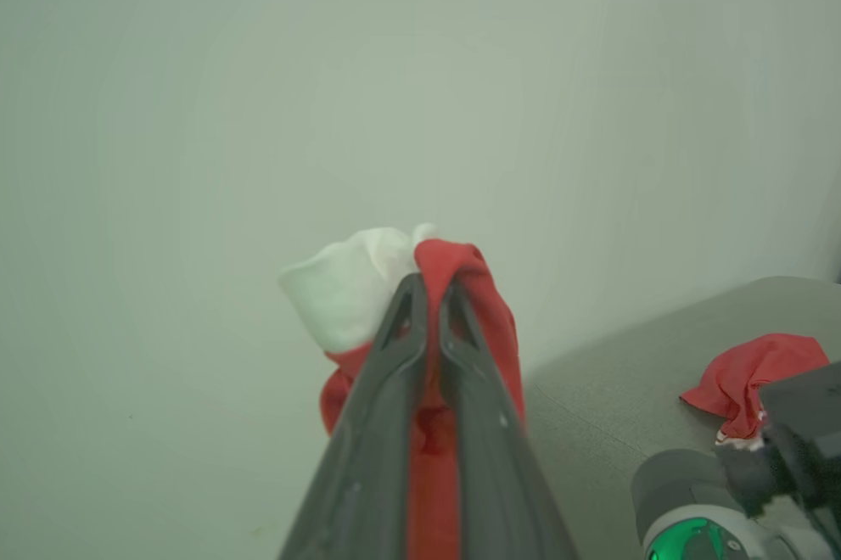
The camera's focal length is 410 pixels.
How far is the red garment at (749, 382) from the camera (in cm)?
50.4
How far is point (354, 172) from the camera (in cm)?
49.3
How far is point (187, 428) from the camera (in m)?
0.467
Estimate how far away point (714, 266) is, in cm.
98.3
